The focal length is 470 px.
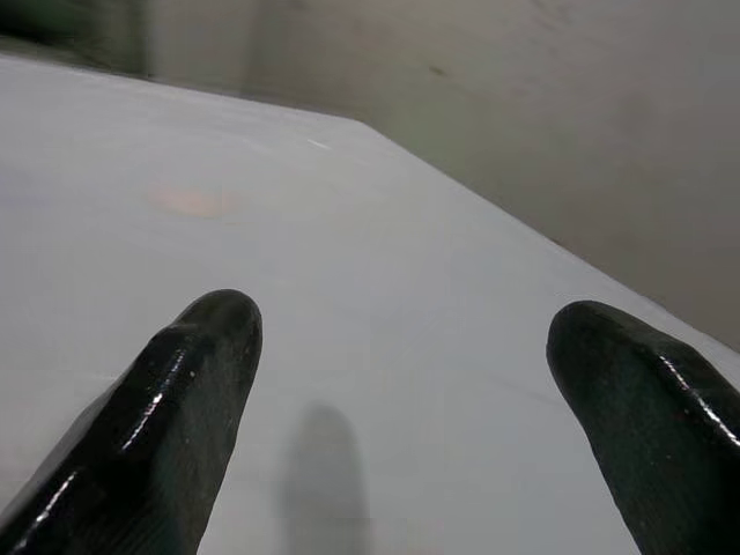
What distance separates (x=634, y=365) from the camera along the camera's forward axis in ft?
0.245

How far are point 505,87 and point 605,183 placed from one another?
0.869ft

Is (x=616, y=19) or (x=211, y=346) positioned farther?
(x=616, y=19)

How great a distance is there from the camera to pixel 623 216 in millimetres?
837

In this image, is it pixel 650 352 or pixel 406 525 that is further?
pixel 406 525

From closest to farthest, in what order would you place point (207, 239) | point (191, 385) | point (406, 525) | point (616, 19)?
point (191, 385)
point (406, 525)
point (207, 239)
point (616, 19)

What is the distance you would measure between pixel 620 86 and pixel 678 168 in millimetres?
176

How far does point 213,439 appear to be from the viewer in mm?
74

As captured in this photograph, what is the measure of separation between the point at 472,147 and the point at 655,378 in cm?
95.0

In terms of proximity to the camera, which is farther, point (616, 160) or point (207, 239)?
point (616, 160)

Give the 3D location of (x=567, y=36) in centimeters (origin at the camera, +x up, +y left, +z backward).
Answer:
(42.3, -33.9, -84.4)

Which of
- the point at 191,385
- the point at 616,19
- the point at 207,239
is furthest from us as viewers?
the point at 616,19

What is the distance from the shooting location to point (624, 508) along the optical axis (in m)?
0.077

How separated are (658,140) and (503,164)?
265 millimetres

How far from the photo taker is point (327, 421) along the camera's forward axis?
198mm

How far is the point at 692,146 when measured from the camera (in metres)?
0.816

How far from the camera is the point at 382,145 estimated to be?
2.484ft

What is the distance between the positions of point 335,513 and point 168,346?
0.117 m

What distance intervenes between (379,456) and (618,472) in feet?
0.410

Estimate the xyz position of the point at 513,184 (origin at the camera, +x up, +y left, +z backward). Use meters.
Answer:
(0.168, -0.261, -0.907)

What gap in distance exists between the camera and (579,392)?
0.297 feet

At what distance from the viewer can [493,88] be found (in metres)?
0.929

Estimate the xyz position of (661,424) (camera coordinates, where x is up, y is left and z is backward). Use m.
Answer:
(-0.022, -0.041, -0.068)
